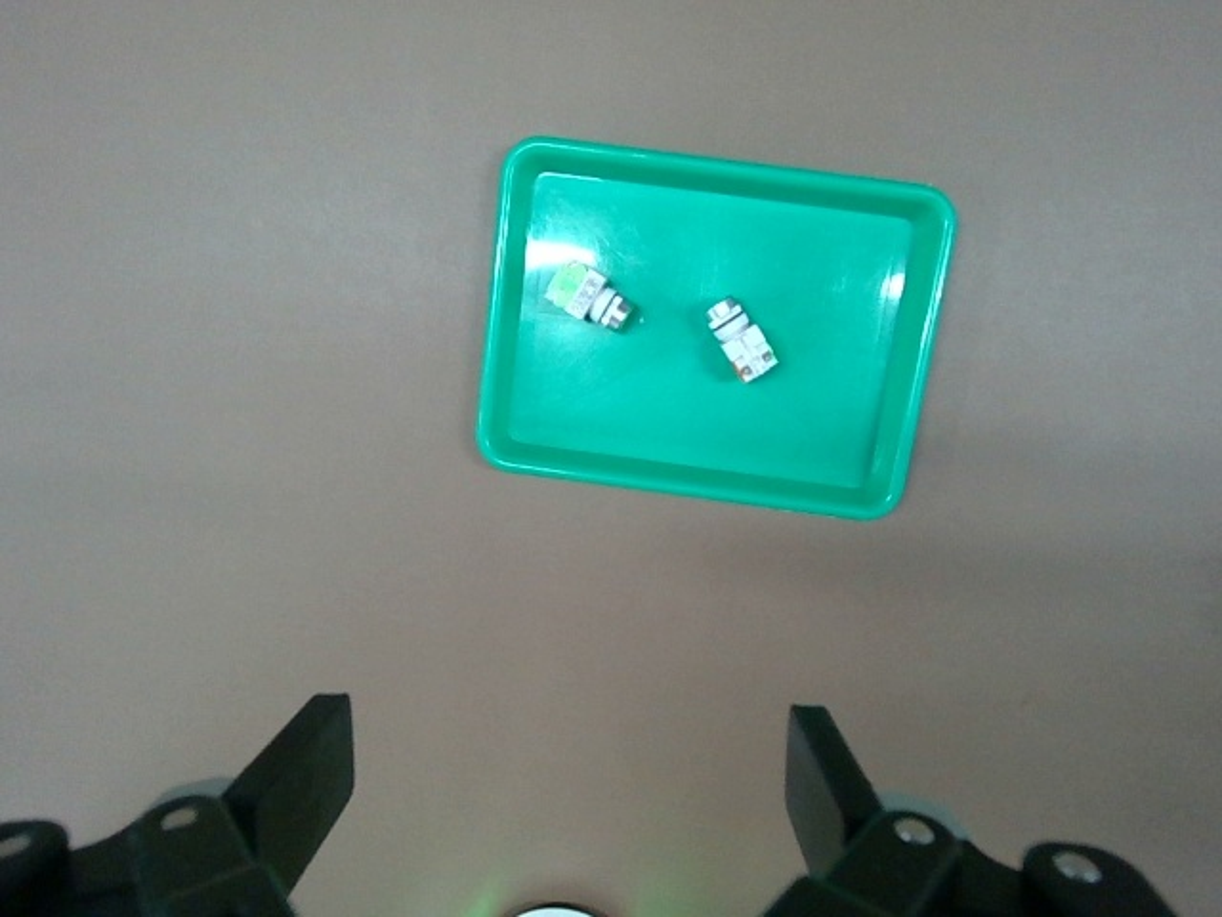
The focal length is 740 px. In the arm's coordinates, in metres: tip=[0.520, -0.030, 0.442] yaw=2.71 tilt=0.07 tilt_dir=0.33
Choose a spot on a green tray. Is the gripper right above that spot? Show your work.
Green tray: pixel (707, 493)
Where the gripper would land: (630, 472)
Offset right in the picture ≈ 0.061 m
Offset up in the picture ≈ -0.017 m
Picture right, in the arm's axes = (cos(yaw), sin(yaw)) = (cos(2.71), sin(2.71)) = (-0.908, 0.418)
Picture up, in the arm's axes = (-sin(yaw), cos(yaw)) = (-0.418, -0.908)
Move = offset right * picture right + offset up * picture up = 0.061 * (-0.908, 0.418) + (-0.017) * (-0.418, -0.908) = (-0.048, 0.041) m
New position = tip + move = (0.520, -0.030) + (-0.048, 0.041) = (0.472, 0.011) m
Distance to move = sqrt((-0.048)^2 + 0.041^2) = 0.063 m
Lined up (within 0.02 m)? 0.063 >= 0.02, so no
